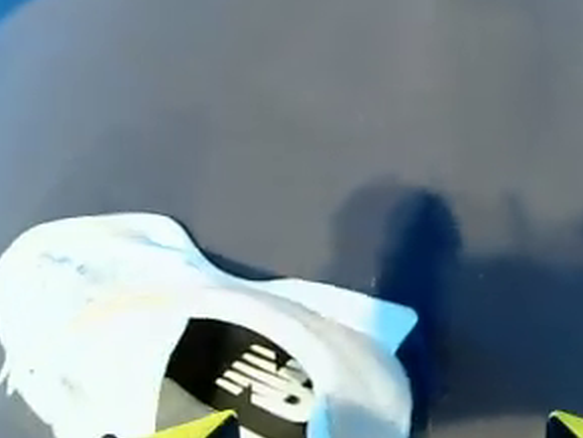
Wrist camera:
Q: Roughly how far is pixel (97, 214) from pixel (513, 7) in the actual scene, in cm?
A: 30.1 centimeters
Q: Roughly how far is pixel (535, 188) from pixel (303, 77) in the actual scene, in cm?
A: 14.4 centimeters
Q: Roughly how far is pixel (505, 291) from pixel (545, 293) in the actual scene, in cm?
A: 2.2 centimeters
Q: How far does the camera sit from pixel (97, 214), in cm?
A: 28.6 centimeters
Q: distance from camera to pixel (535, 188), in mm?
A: 193 millimeters
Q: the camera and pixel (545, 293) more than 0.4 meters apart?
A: nope
